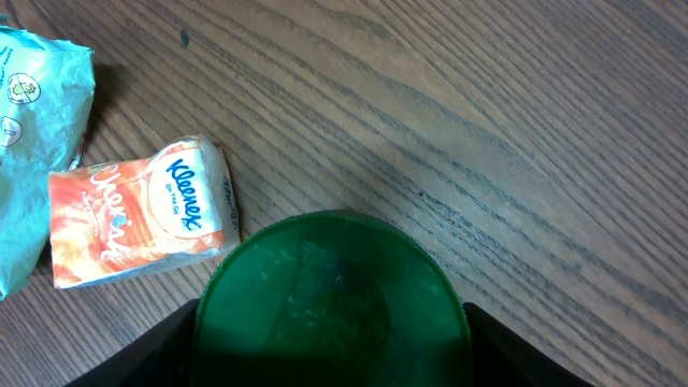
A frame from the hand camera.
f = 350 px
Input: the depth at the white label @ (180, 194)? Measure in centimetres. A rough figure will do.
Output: About 14 cm from the camera.
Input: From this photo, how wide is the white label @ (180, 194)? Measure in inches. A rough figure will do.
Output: Something like 1 in.
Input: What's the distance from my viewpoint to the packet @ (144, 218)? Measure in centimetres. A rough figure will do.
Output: Maybe 14 cm.
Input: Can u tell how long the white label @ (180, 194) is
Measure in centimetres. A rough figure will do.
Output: Best guess, 3 cm.
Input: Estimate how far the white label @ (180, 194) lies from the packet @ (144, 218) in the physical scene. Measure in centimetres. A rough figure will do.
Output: I'd say 2 cm.
